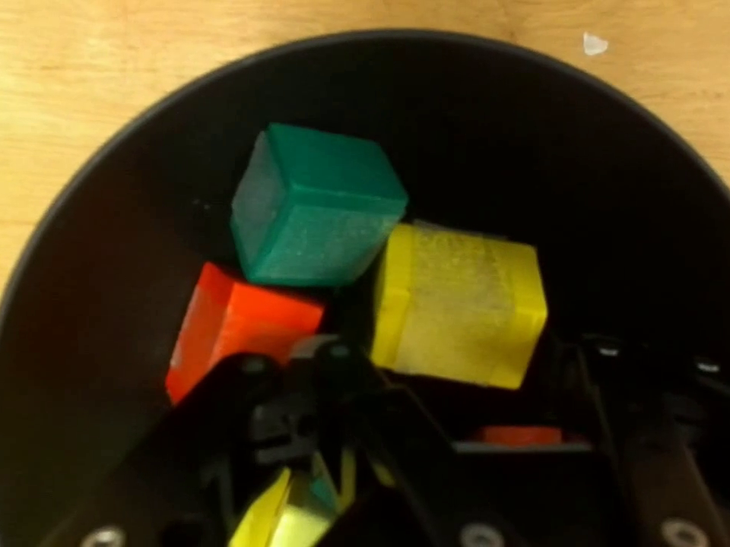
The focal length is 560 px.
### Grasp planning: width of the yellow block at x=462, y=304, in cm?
Looks like 4.3cm.

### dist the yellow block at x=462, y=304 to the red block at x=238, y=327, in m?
About 0.055m.

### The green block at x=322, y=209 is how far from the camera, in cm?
Looks like 12.5cm.

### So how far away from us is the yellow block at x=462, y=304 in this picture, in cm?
Roughly 13.6cm.

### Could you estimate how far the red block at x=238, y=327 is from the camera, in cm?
13.6cm, roughly.

